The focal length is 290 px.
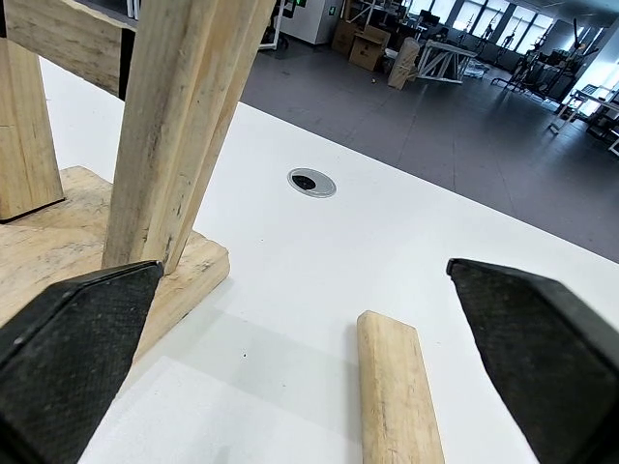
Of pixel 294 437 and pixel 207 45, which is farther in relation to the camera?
pixel 294 437

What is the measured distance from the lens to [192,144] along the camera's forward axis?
108mm

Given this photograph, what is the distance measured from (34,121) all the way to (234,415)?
0.191 meters

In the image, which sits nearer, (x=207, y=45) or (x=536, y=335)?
(x=536, y=335)

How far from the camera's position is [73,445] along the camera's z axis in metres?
0.059

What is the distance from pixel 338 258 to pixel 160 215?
16.3cm

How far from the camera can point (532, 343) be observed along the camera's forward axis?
0.202 feet

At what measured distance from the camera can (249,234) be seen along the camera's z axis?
249mm

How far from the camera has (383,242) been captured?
0.956ft

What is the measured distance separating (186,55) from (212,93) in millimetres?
16

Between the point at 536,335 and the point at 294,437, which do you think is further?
the point at 294,437

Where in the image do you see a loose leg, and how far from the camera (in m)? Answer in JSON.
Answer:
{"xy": [397, 387], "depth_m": 0.159}

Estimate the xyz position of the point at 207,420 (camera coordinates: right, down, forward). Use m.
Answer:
(-0.048, 0.084, 0.145)

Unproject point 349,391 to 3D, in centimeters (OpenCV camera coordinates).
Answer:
(2.6, 8.2, 17.3)

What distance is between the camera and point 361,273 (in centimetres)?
25.1

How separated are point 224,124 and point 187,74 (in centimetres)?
3.1

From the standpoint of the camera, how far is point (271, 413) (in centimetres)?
15.5

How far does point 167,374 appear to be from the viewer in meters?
0.155
